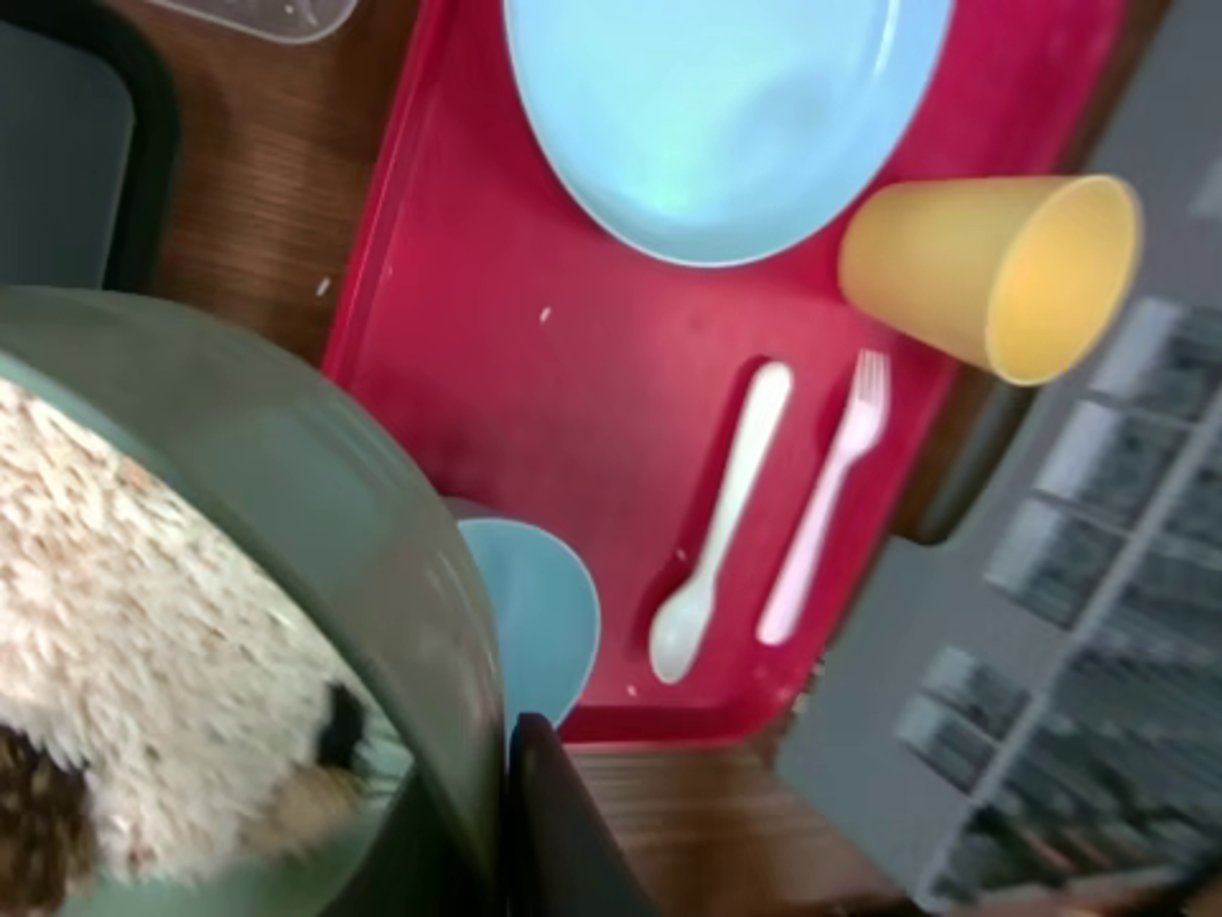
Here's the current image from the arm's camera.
**Question:** Would the horizontal pixel coordinate of the centre be larger than that of the cup?
**Answer:** No.

**Question:** If an object at the centre and the cup were listed from right to left, would the cup be listed after or before the centre object?
**Answer:** Before.

